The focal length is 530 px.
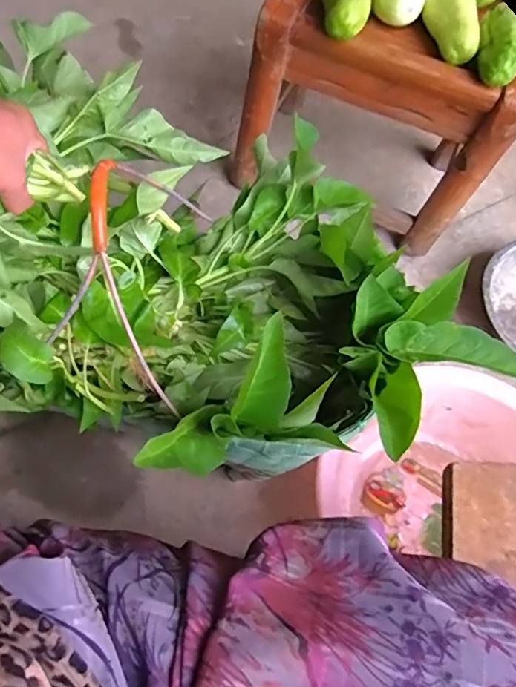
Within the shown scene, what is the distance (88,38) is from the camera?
3.798ft

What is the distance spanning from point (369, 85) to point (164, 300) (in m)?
0.429

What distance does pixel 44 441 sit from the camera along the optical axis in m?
0.739

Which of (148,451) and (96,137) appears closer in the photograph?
(148,451)

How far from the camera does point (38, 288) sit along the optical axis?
0.552 meters

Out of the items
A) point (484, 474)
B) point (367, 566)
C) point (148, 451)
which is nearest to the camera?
point (367, 566)

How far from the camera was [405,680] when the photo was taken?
319mm

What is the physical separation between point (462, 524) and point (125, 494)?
42.5 centimetres

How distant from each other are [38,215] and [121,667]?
46.9cm

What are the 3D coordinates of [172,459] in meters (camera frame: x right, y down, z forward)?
(-0.075, 0.101, 0.450)

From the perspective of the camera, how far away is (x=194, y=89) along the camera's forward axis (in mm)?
1107

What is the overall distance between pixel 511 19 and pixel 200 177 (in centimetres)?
51.5

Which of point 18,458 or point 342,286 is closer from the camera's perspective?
point 342,286

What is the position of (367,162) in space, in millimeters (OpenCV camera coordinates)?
(213, -359, 1082)

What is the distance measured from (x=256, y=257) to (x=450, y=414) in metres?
0.376

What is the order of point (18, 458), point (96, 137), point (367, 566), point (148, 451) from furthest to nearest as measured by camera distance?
point (18, 458) → point (96, 137) → point (148, 451) → point (367, 566)

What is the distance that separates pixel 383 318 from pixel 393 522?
0.353 metres

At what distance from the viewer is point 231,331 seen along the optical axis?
0.595 meters

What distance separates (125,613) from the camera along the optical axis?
0.338 m

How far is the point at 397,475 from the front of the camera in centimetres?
80.6

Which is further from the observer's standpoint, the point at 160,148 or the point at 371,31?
the point at 371,31

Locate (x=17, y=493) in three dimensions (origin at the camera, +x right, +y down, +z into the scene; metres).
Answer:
(-0.347, 0.217, 0.719)

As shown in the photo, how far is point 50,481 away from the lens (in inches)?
28.77
